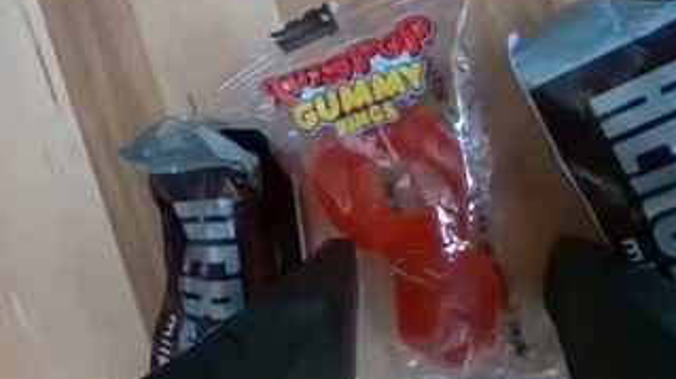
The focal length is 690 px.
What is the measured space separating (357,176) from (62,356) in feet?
0.222

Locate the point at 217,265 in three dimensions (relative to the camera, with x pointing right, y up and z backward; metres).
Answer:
(-0.017, -0.011, -0.102)

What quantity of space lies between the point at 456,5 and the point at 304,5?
2.3 cm

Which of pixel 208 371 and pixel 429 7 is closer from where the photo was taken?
pixel 208 371

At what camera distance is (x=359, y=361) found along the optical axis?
0.111 m

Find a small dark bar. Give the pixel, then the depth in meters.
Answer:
(217,244), 0.101 meters

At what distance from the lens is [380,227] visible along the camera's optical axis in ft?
0.326

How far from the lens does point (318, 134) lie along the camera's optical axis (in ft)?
0.327

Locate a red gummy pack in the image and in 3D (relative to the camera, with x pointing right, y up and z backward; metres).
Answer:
(401,225), at (0.009, -0.005, -0.098)

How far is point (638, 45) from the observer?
0.078 metres

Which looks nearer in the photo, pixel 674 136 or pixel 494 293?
pixel 674 136

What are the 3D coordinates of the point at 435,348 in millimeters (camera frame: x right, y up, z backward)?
(15, -24, -103)

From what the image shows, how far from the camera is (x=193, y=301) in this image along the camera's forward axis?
0.340 ft

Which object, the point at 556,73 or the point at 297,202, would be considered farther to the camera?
the point at 297,202

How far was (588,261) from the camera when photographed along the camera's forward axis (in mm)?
91

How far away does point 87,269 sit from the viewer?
12.4 cm

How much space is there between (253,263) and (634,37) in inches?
2.38

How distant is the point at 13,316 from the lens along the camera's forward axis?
13.1cm

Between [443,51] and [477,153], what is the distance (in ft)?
0.049
